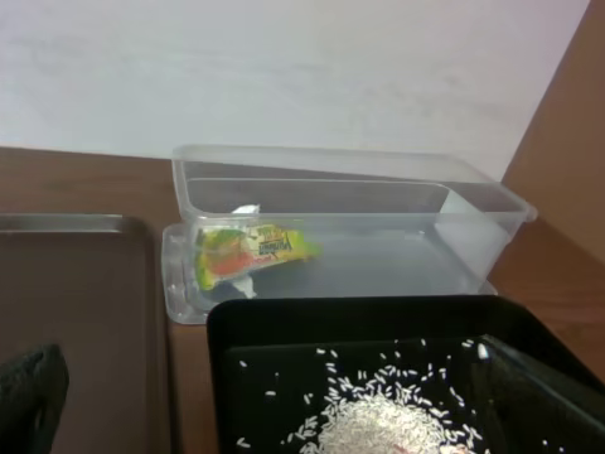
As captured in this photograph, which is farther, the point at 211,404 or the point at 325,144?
the point at 325,144

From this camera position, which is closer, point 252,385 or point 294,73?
point 252,385

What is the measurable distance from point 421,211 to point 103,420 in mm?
397

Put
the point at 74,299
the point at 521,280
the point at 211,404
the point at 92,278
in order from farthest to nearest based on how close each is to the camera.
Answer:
1. the point at 521,280
2. the point at 92,278
3. the point at 74,299
4. the point at 211,404

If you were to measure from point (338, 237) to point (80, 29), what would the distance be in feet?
1.361

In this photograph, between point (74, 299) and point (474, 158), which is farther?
point (474, 158)

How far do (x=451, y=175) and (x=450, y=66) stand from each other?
225 mm

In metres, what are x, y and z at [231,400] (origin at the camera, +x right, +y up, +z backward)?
(-0.048, -0.116, -0.271)

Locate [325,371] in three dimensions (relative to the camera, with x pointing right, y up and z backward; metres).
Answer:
(0.017, -0.108, -0.309)

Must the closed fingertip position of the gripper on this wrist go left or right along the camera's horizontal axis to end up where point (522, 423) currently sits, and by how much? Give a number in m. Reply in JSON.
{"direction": "right", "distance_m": 0.048}

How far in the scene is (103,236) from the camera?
0.393m

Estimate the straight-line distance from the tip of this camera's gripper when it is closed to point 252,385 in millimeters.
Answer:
207

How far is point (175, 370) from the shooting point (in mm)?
282

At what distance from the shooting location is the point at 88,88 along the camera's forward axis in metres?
0.512

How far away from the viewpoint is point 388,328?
347mm

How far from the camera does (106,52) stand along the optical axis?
0.495 meters

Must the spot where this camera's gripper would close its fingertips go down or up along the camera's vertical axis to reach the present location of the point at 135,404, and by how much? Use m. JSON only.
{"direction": "down", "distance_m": 0.079}

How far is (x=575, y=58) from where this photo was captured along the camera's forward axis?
0.627 metres

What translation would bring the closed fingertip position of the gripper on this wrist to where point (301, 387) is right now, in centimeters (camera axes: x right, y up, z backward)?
(0.9, -8.0, -19.8)

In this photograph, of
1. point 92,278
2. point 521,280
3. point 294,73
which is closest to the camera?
point 92,278

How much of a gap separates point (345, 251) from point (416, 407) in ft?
0.427

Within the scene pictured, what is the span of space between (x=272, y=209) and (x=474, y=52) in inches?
15.67

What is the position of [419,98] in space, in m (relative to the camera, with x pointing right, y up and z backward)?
(0.171, 0.190, -0.625)

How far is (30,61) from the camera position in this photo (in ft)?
1.573

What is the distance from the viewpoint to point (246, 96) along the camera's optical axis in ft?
1.853

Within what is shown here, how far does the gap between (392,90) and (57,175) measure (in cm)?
47.4

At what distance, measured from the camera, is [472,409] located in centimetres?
9.2
